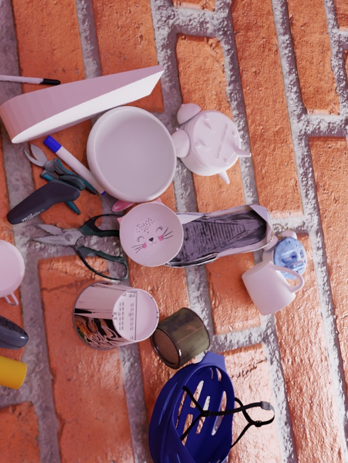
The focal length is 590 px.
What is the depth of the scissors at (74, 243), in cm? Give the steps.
Edges: (38, 225), (127, 277)
Physical span across the line of sight ≈ 18.3 cm
Span in the image = √((127 − 38)² + (277 − 225)²) = 103 px
Distance from the camera = focal length × physical span ÷ span in the image = 590 × 18.3 ÷ 103 = 104.8 cm
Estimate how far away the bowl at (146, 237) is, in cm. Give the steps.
Edges: (151, 201), (151, 266)
Physical span across the line of sight ≈ 11.9 cm
Span in the image = 266 − 201 = 65 px
Distance from the camera = focal length × physical span ÷ span in the image = 590 × 11.9 ÷ 65 = 108.0 cm
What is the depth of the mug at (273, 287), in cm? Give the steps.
Edges: (253, 303), (301, 275)
Physical span across the line of sight ≈ 11.1 cm
Span in the image = √((301 − 253)² + (303 − 275)²) = 56 px
Distance from the camera = focal length × physical span ÷ span in the image = 590 × 11.1 ÷ 56 = 116.9 cm
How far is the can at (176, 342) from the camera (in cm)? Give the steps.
Edges: (156, 353), (203, 321)
Physical span across the line of sight ≈ 10.3 cm
Span in the image = √((203 − 156)² + (353 − 321)²) = 57 px
Distance from the camera = focal length × physical span ÷ span in the image = 590 × 10.3 ÷ 57 = 106.6 cm
